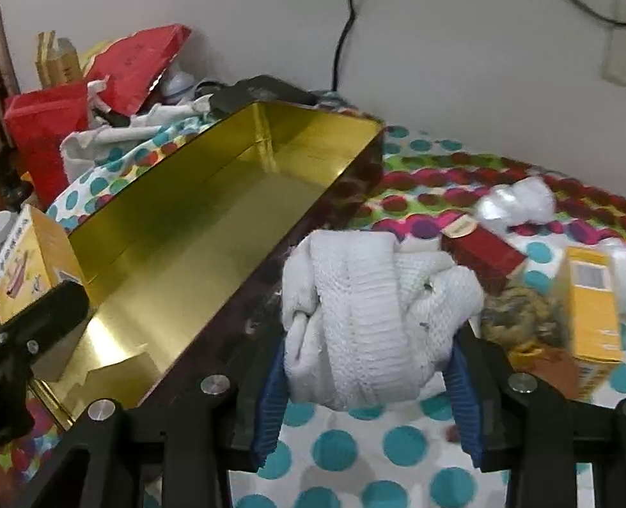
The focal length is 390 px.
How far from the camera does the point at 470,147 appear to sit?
39.3 centimetres

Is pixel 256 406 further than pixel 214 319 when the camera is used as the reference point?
No

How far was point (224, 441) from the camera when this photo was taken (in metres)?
0.068

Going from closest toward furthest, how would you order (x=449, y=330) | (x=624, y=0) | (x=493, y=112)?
1. (x=449, y=330)
2. (x=624, y=0)
3. (x=493, y=112)

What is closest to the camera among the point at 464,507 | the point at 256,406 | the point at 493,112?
the point at 256,406

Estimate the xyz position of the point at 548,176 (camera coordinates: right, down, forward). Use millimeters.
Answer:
(240, -76, 344)

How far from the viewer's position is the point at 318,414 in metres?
0.211

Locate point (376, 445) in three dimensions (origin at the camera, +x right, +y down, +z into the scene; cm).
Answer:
(3.1, 10.5, 19.3)

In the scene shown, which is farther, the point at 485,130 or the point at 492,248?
the point at 485,130

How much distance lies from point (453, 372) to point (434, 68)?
371 mm

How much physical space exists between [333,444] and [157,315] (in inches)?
6.02

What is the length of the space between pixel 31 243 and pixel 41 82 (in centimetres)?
51.6

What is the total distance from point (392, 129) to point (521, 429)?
0.411 metres

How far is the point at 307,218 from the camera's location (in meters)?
0.254

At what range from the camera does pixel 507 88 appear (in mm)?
333

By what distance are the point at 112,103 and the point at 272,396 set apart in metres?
0.588

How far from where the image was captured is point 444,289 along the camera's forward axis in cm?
10.0

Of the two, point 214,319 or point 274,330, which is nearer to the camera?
point 274,330

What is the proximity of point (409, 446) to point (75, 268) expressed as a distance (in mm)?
199

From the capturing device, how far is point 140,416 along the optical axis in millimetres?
76

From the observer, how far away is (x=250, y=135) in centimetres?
40.6

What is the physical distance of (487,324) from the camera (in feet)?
0.642

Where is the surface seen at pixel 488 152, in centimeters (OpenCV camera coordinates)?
(19.2, -11.0, 39.1)
